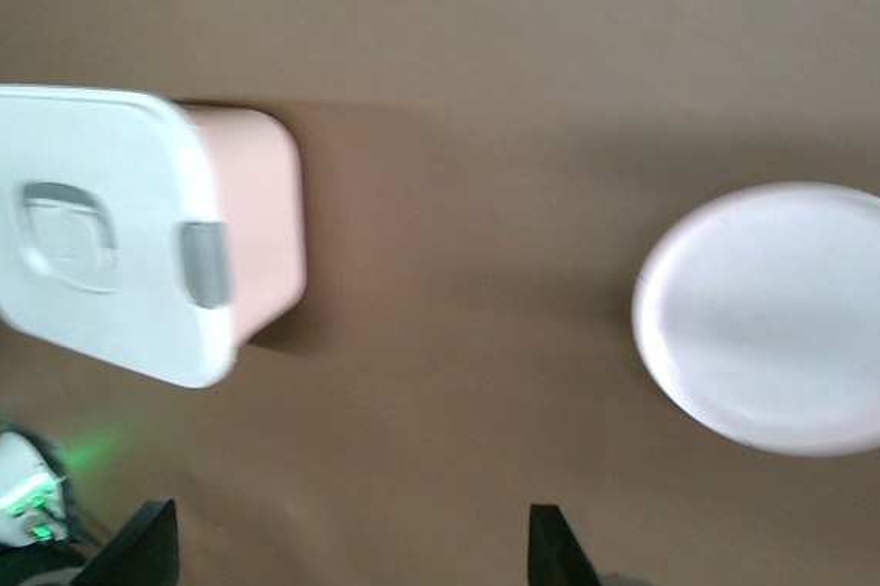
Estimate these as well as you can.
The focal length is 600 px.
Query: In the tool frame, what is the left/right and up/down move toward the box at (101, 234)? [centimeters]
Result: Left 22.8 centimeters, up 7.5 centimeters.
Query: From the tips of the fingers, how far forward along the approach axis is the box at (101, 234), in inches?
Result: 13.1 inches.
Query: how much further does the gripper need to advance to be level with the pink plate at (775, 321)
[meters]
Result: 0.241 meters.
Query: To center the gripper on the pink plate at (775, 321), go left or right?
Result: Right.
